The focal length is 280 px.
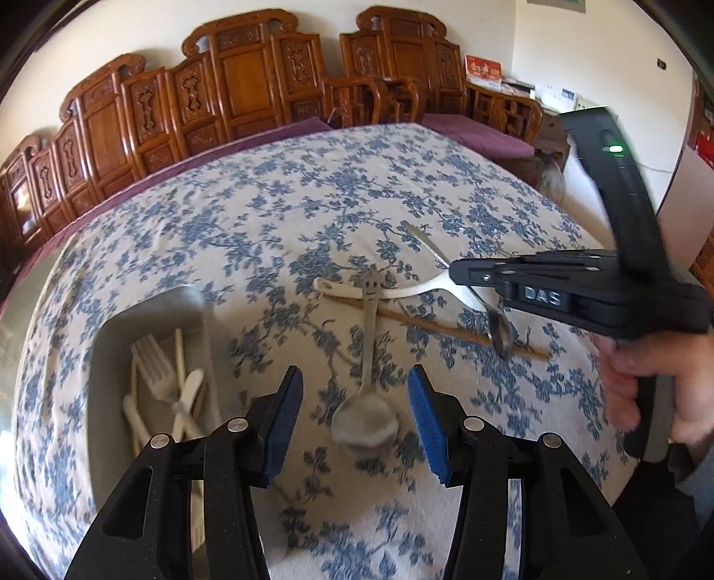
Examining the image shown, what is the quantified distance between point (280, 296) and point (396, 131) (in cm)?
55.4

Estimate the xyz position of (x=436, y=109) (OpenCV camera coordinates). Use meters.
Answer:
(0.429, -1.046, 1.162)

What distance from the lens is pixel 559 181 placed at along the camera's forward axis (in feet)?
4.054

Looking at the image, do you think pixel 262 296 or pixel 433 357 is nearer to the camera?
pixel 433 357

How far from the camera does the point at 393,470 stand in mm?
153

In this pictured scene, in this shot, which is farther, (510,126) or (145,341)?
(510,126)

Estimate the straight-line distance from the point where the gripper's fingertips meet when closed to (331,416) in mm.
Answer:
67

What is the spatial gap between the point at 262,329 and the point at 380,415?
0.120 m

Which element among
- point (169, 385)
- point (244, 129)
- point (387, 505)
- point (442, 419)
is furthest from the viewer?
point (244, 129)

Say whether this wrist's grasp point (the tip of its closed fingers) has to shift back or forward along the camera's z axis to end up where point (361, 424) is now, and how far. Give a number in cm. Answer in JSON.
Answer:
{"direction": "forward", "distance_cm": 4.0}

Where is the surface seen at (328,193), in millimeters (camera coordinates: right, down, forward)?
(-40, -155, 364)

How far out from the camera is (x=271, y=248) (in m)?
0.289

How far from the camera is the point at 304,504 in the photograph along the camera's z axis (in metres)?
0.138

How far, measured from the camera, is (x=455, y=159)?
45.8cm

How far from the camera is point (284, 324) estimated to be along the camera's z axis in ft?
0.747

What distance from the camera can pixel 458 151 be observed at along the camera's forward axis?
1.604 ft

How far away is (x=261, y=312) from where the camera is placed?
0.770 feet

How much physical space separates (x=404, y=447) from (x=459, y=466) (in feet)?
0.358

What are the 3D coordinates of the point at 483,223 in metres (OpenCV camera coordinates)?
(0.164, -0.103, 0.316)

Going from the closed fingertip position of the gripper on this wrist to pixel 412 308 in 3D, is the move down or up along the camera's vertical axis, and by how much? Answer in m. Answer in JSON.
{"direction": "up", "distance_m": 0.030}

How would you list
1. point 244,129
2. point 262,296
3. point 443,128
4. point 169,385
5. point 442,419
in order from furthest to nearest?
point 244,129 > point 443,128 > point 262,296 > point 169,385 > point 442,419

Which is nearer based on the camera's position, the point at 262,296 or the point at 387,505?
the point at 387,505

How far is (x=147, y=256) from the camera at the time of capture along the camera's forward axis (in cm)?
29.8

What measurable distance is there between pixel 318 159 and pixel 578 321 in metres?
0.484

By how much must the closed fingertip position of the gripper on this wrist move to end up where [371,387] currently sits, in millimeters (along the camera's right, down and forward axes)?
(11, 25, 60)

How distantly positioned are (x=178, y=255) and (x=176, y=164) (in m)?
0.955

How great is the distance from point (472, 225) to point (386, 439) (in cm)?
27.0
